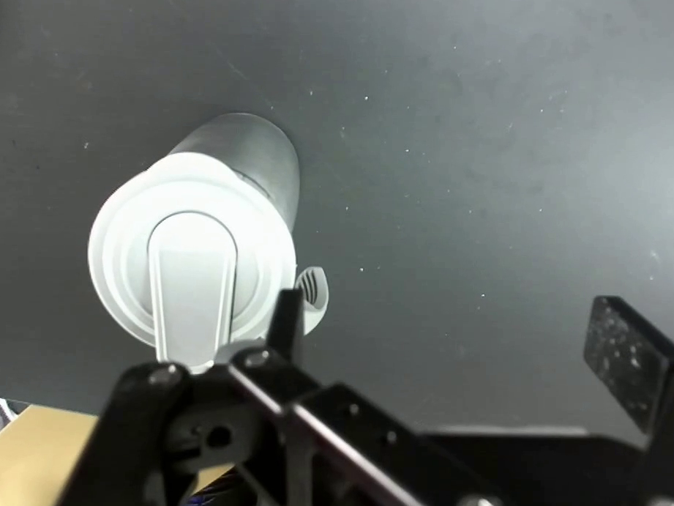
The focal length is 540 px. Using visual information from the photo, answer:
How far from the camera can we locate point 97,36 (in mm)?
414

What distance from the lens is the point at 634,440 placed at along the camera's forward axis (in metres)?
0.583

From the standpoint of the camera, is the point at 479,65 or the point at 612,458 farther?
the point at 479,65

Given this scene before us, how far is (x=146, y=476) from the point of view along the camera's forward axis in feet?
0.273

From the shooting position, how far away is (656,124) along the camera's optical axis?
18.38 inches

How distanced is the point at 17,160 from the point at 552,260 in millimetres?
473

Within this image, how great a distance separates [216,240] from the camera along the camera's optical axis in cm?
22.5

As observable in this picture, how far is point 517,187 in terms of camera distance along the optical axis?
47.6 cm

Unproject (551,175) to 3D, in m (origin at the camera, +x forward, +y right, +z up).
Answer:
(0.475, 0.191, 0.069)

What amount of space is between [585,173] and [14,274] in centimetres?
50.9

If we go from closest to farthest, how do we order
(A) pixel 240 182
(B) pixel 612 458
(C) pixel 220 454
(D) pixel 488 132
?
(B) pixel 612 458, (C) pixel 220 454, (A) pixel 240 182, (D) pixel 488 132

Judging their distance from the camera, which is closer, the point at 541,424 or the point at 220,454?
the point at 220,454

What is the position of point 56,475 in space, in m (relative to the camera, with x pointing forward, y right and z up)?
(0.768, -0.396, -0.315)

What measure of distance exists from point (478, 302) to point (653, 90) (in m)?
0.237

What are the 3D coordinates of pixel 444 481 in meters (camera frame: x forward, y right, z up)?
(0.073, 0.015, -0.031)

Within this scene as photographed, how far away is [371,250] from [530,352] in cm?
19.9

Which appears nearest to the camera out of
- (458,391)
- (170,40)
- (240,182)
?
(240,182)

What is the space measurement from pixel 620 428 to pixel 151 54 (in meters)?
0.587

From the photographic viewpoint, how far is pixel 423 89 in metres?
0.443

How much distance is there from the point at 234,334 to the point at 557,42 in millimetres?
365

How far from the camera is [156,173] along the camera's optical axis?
22.1 centimetres

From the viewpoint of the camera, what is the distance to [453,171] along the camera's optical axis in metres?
0.468

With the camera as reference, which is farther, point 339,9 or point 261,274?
point 339,9
